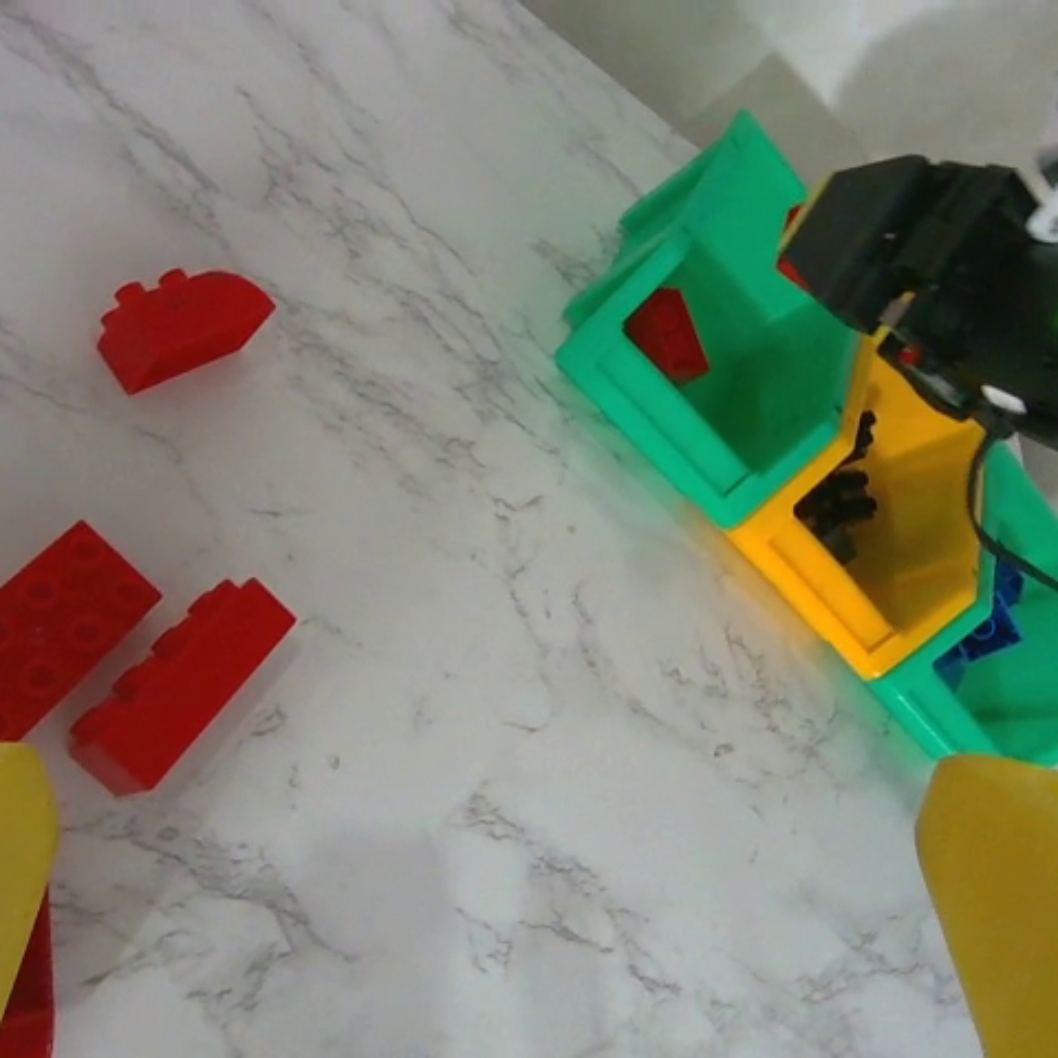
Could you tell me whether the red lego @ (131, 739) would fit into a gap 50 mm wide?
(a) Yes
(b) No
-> a
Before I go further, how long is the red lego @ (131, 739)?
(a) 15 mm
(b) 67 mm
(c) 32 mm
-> b
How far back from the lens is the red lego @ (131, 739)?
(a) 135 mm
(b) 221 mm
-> b
